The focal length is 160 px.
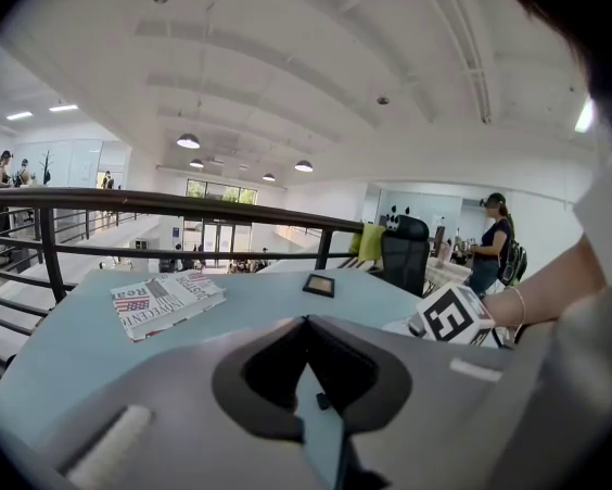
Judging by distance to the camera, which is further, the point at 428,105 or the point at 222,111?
the point at 222,111

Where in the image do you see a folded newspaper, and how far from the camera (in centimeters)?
(166,299), 29.2 centimeters

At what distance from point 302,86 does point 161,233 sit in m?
6.377

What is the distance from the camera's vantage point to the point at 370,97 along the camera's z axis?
2.433m

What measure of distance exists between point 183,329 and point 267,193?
6316mm

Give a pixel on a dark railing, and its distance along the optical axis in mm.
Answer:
(166,201), 478 mm

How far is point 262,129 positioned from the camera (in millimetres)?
3980

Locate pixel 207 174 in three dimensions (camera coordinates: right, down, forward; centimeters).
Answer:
(-353.2, -252.5, 500.8)

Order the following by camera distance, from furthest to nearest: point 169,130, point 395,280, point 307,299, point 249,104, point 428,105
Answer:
point 169,130 > point 249,104 > point 428,105 > point 395,280 > point 307,299

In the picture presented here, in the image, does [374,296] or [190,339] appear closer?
[190,339]

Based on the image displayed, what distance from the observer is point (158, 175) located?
4.181 m

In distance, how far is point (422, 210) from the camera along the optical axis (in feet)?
13.656

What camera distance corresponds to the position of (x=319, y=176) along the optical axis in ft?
17.025

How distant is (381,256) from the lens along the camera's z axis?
1.179 metres

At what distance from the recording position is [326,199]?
5.235 m

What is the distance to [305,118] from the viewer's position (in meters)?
3.502

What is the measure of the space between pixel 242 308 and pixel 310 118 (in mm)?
4575

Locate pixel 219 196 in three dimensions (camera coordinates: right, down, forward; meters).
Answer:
(-3.139, -1.766, 5.342)

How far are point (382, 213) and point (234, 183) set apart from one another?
5341mm
